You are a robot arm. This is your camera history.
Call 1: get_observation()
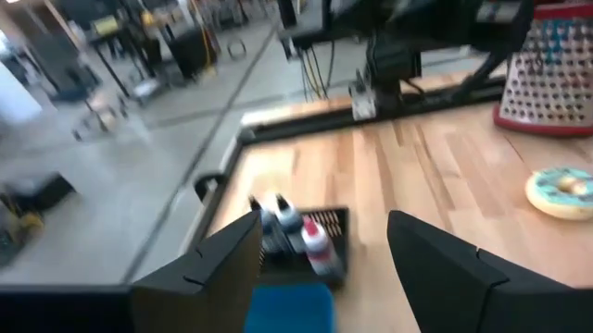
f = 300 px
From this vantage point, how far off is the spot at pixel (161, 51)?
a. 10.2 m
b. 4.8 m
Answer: b
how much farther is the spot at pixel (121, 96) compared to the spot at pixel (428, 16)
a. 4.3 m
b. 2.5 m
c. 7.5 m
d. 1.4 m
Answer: a
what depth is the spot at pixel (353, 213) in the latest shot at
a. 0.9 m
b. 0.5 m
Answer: b
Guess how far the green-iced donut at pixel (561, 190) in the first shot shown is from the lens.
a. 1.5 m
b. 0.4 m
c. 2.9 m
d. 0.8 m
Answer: b
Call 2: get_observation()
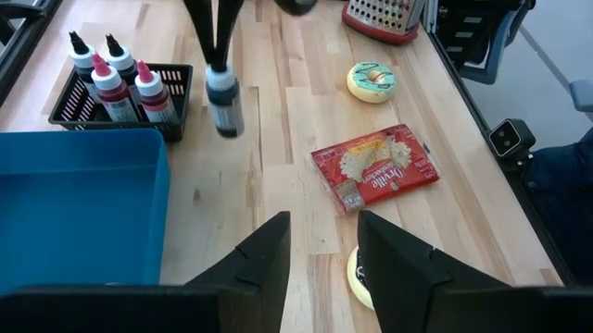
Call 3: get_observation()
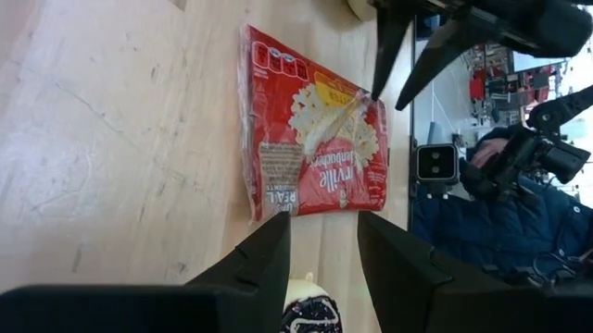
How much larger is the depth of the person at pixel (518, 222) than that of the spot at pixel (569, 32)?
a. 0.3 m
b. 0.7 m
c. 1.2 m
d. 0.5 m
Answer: d
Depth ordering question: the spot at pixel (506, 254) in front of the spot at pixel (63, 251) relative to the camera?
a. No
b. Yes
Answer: a
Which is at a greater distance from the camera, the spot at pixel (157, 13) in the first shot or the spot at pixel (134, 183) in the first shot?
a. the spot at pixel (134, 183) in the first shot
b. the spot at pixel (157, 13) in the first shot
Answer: b
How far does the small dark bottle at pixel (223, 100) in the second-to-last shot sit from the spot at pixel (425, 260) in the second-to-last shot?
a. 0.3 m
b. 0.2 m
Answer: a
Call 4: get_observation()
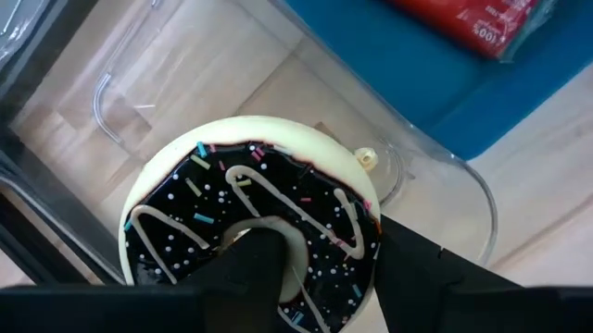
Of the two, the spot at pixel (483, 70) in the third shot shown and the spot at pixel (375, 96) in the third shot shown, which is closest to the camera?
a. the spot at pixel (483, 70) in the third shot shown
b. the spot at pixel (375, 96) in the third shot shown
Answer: b
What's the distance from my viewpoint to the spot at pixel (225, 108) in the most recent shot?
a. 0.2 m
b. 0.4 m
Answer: a
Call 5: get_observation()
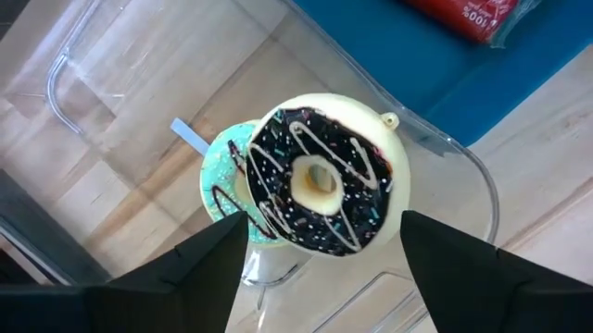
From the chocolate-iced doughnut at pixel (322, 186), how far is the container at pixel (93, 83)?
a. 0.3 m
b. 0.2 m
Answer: b
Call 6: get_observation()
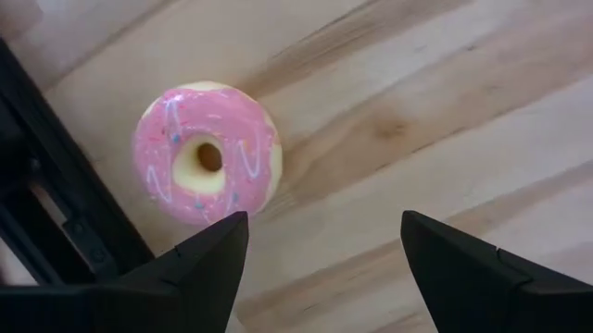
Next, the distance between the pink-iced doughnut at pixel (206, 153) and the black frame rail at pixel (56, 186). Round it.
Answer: 0.1 m
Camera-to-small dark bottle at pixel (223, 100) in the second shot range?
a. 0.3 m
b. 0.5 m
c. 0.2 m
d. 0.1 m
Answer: a
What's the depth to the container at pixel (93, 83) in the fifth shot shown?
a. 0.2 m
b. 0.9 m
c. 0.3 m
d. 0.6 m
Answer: a
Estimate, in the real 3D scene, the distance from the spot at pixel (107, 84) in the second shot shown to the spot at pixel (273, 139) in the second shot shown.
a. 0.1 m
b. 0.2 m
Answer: b
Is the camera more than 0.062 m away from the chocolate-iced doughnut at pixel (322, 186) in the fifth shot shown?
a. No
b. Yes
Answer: b
